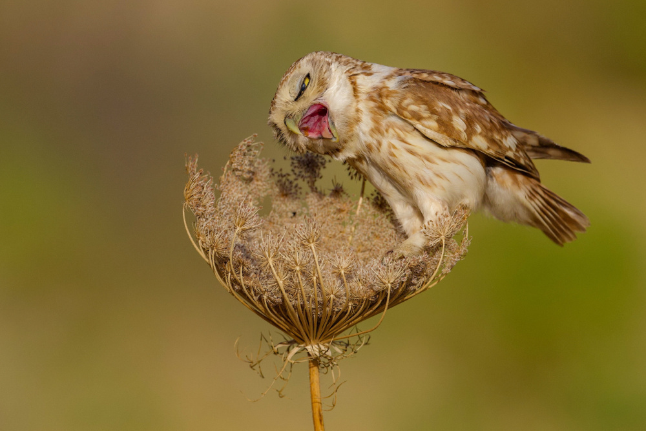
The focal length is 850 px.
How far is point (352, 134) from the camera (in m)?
0.531
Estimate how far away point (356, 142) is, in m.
0.534
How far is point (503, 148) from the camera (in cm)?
54.7
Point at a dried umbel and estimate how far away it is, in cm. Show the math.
Location: (310, 252)
Opposite edges: (184, 198), (418, 293)
Size in pixels = √((418 - 184)² + (293 - 198)²) = 253 px
Actual size ≈ 14.6 cm
Depth = focal length × actual size / size in pixels = 850 × 14.6 / 253 = 49.1 cm
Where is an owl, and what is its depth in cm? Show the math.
Location: (421, 145)
Opposite edges: (279, 85), (586, 220)
Size in pixels = √((586 - 279)² + (220 - 85)²) = 335 px
Actual size ≈ 21.1 cm
Depth = focal length × actual size / size in pixels = 850 × 21.1 / 335 = 53.5 cm
